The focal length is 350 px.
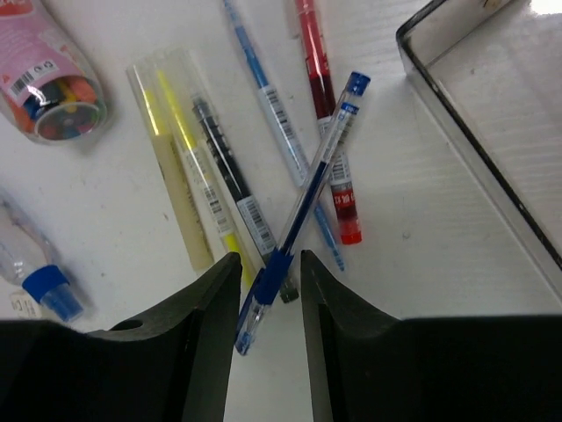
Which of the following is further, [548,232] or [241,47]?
[241,47]

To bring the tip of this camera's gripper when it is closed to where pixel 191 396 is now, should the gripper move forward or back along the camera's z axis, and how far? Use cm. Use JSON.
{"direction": "back", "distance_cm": 8.0}

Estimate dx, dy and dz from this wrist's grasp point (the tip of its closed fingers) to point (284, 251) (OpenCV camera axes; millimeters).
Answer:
(6, -1, 17)

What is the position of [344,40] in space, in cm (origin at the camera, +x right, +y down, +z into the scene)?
(2.7, -7.4, 14.8)

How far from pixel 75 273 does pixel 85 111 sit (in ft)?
0.40

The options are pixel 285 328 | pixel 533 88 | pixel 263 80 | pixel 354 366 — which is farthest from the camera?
pixel 285 328

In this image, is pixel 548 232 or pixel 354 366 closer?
pixel 354 366

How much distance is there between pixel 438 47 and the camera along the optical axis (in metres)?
0.13

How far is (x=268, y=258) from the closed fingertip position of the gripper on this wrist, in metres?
0.03

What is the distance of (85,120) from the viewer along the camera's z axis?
18.7 cm

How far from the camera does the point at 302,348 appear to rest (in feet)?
0.61

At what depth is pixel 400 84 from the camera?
5.66 inches

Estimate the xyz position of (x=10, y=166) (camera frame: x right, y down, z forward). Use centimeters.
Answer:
(-19.4, -3.3, 24.4)

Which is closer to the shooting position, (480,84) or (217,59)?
(480,84)

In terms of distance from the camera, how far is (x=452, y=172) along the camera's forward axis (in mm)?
144

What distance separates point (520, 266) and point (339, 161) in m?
0.09

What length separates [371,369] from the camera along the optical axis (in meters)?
0.04

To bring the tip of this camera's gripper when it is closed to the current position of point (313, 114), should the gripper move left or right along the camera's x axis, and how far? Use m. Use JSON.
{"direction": "right", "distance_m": 0.019}

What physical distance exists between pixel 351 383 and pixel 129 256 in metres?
0.20

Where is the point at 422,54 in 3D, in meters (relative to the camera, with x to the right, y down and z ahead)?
(0.053, -0.060, 0.131)

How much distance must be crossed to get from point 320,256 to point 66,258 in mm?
185

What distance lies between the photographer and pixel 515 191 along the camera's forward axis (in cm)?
13.6

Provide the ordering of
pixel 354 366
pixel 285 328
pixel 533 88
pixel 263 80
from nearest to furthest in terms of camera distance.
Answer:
pixel 354 366, pixel 533 88, pixel 263 80, pixel 285 328

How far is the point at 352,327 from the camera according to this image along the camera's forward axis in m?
0.07

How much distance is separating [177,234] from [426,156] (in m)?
0.14

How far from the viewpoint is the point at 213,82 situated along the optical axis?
0.571 ft

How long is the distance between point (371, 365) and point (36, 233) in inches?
10.62
